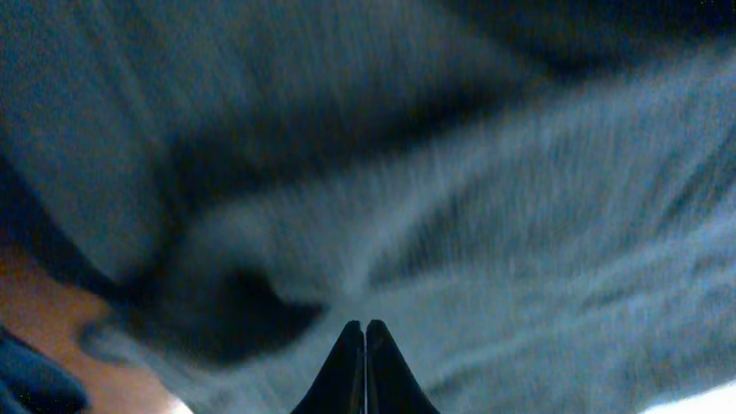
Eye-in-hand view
Pixel (351, 53) appears at a camera distance of 8.5cm.
The distance from pixel (114, 228) to pixel (351, 53) is 7.1cm.
Pixel (453, 76) lies at a distance from pixel (161, 382) of about 12.0cm.
Between pixel (374, 297) and pixel (453, 76), the lens is nearest to pixel (453, 76).
Comparing how far pixel (161, 382) and pixel (76, 120) are from the camera, the nearer is pixel (76, 120).
Pixel (476, 253) is at a depth of 11.2cm.
The distance from pixel (476, 253) to pixel (374, 297) is 3.3cm.
